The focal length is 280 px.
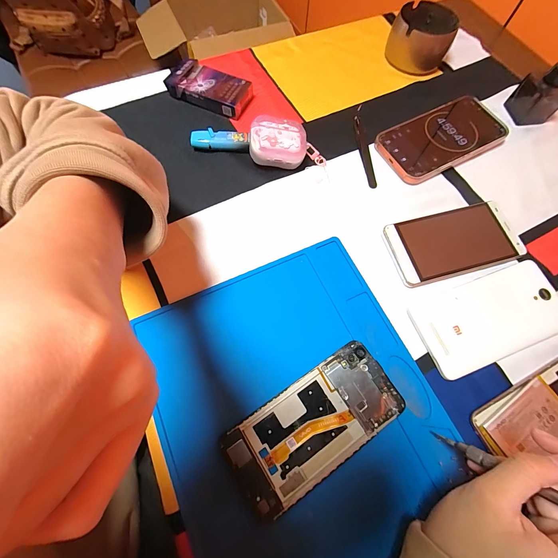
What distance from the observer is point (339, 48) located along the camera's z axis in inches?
16.58

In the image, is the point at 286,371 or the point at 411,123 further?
the point at 411,123

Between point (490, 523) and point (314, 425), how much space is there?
11.9 centimetres

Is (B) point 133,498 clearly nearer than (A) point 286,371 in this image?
No

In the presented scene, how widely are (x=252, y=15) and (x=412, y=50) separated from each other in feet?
2.461

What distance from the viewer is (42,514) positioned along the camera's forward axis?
0.071 metres

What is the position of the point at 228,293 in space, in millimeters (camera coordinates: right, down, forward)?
(-51, 15, 277)

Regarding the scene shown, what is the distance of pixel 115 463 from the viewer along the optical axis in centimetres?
8.6

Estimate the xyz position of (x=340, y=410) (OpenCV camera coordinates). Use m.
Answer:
(0.053, 0.113, 0.239)

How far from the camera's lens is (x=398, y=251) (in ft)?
0.965

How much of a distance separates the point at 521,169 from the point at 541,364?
9.75 inches

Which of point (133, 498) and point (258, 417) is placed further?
point (133, 498)

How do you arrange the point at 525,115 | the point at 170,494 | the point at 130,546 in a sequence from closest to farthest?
the point at 170,494
the point at 130,546
the point at 525,115

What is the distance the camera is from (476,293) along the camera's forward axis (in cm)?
28.1

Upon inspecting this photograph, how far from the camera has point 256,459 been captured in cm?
22.2

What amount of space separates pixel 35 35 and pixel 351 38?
979 millimetres

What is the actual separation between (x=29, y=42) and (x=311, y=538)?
137.5cm

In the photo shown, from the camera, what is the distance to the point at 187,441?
0.752 ft

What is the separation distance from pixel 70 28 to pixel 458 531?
124.9 cm

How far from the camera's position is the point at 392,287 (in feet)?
0.945

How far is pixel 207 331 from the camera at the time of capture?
0.265m

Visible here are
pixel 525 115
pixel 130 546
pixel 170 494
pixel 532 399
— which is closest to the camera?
pixel 170 494

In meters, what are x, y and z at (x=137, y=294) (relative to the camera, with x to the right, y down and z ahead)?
(-0.146, 0.016, 0.287)
